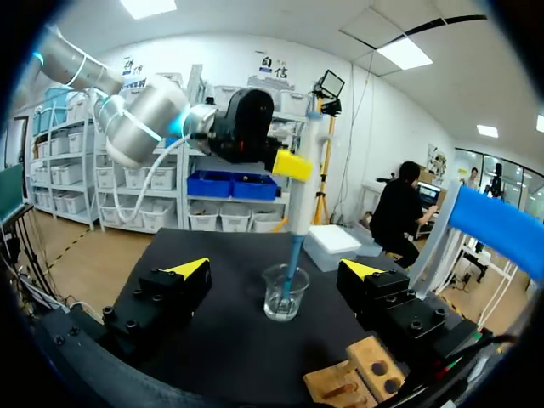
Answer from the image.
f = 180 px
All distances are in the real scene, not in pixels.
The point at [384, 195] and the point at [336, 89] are 3.6 feet apart.
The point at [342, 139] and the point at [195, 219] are 7.0 feet apart.
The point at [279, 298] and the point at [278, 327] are 0.2 feet apart.
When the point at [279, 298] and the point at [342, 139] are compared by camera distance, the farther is the point at [342, 139].
